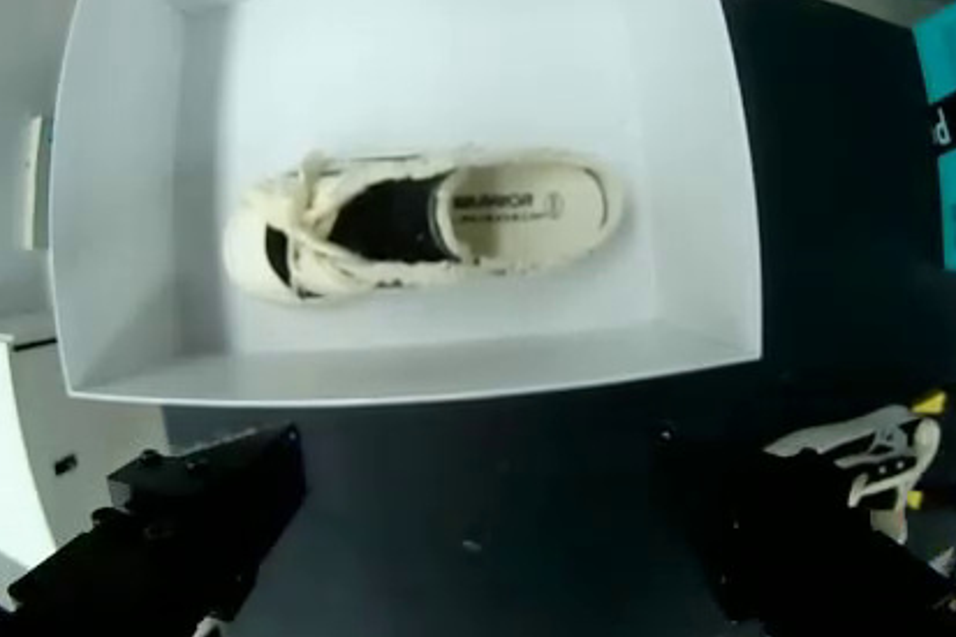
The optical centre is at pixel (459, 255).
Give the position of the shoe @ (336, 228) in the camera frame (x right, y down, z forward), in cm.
(-8.3, -2.1, 28.3)
